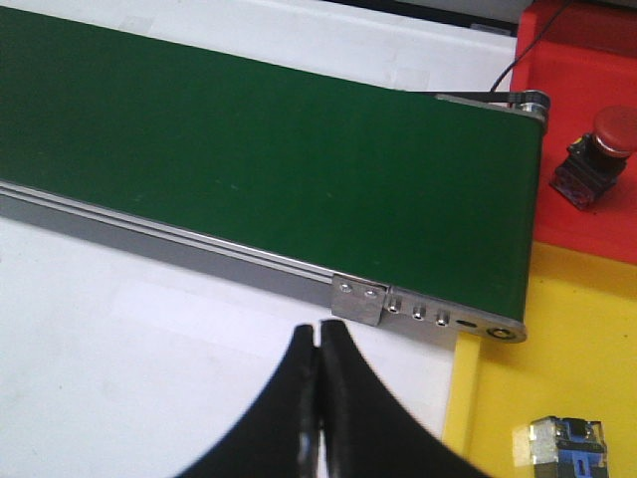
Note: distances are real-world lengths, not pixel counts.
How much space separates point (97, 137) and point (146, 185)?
0.06 meters

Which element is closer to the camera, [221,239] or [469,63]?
[221,239]

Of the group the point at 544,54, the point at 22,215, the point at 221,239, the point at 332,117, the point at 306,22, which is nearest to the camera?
the point at 221,239

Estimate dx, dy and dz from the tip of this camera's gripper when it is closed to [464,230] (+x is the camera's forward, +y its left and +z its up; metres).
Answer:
(0.182, -0.086, 0.031)

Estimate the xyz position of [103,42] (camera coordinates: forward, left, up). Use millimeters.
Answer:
(382, 170, 145)

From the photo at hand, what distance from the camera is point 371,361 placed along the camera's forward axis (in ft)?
1.10

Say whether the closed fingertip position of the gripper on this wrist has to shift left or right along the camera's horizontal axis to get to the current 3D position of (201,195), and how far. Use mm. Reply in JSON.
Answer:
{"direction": "left", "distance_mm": 79}

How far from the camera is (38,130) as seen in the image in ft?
1.13

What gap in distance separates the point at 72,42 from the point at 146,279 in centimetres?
19.5

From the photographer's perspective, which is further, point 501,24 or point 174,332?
point 501,24

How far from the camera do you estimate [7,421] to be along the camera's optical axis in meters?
0.32

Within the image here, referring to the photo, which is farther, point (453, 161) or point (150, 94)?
point (150, 94)

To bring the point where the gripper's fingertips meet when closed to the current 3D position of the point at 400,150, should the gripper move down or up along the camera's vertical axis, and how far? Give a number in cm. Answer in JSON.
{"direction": "up", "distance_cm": 8.4}

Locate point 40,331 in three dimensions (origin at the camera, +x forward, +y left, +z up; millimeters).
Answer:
(351, 201, -73)

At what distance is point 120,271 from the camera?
37.1 centimetres

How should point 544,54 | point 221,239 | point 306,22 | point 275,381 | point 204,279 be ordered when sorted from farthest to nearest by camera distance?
point 306,22 → point 544,54 → point 204,279 → point 221,239 → point 275,381

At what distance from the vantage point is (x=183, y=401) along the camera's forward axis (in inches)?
12.88

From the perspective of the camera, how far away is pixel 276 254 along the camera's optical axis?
0.30 metres

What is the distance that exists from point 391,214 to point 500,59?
0.24 meters

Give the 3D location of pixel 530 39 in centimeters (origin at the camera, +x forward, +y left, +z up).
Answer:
(42.9, -18.2, 16.5)

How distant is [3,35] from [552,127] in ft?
1.51

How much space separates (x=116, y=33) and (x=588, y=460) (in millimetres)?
430

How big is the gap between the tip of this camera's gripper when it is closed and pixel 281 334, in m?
0.23

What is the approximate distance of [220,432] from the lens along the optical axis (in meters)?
0.32

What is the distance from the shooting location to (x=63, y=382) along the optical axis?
33.4cm

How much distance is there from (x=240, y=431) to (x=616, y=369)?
331 millimetres

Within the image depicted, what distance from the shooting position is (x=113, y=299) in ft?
1.19
